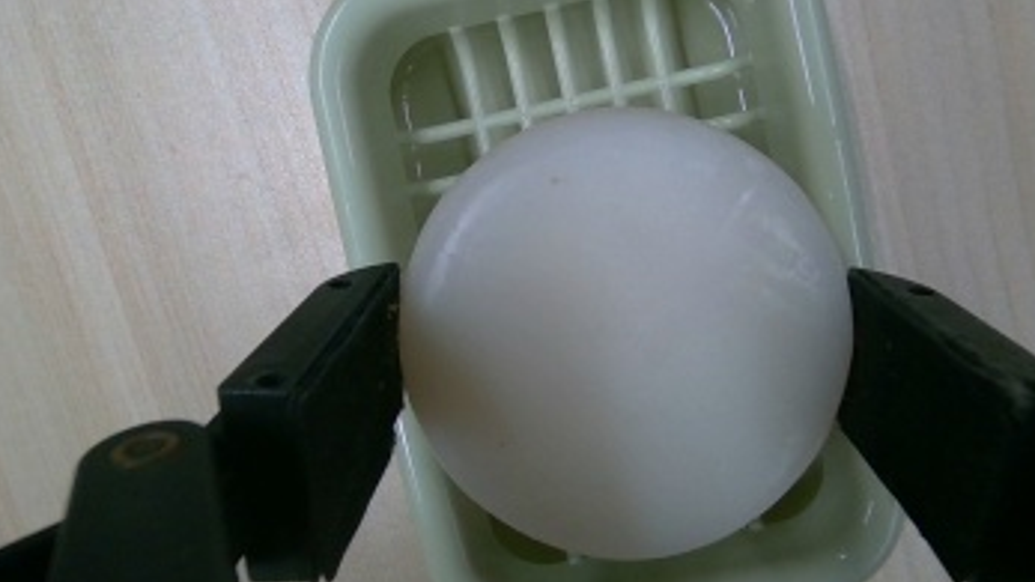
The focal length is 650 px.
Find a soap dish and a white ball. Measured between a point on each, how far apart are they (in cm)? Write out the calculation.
Soap dish: at (639, 4), depth ≈ 11.7 cm
White ball: at (627, 323), depth ≈ 7.4 cm
Offset in the image plane ≈ 5.4 cm
Depth offset = 11.7 - 7.4 = 4.3 cm
Total distance = √(offset in the image plane² + depth offset²) = √(5.4² + 4.3²) = 6.9 cm
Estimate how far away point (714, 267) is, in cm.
7.4
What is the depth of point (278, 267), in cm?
14.3
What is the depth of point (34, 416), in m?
0.148
